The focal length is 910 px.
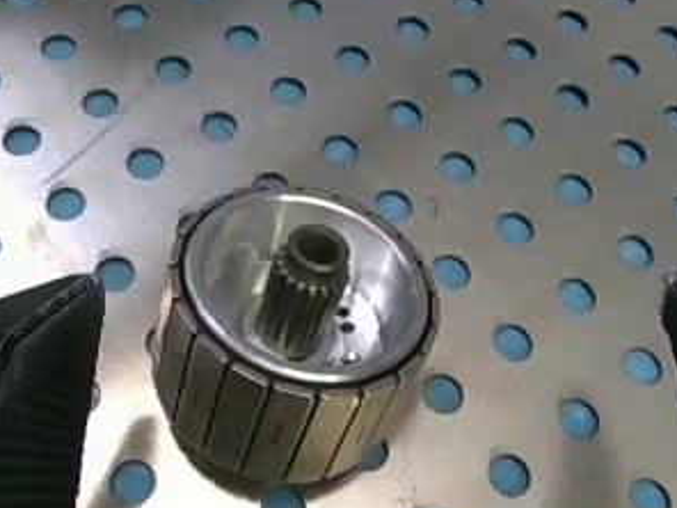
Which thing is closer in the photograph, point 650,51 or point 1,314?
point 1,314

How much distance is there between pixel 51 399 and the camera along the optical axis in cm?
8.5

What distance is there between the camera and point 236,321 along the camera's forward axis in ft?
0.389

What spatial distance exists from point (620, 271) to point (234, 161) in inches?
2.87

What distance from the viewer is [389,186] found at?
0.166 meters

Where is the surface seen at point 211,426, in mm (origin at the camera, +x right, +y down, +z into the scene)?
(-17, 23, 123)

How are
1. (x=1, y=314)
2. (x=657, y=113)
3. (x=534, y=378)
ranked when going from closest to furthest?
(x=1, y=314), (x=534, y=378), (x=657, y=113)

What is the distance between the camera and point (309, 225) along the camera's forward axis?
119 mm

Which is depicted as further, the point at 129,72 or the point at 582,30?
the point at 582,30

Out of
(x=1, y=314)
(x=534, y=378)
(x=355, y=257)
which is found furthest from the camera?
(x=534, y=378)

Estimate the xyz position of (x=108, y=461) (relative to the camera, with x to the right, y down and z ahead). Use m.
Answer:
(-0.034, 0.030, 0.131)

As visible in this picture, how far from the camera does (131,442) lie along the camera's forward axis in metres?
0.133

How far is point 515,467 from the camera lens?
0.144m

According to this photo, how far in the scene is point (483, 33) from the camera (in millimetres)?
192

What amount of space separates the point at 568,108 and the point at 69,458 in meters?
0.129

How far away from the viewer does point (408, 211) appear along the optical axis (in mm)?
165

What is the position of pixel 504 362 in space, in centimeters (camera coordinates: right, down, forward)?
(2.7, 1.8, 15.2)

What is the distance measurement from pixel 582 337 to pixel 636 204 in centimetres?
3.3

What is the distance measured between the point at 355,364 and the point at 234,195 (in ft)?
0.098

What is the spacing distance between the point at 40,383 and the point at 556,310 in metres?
0.102

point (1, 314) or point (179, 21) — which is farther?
point (179, 21)

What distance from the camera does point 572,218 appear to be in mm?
171
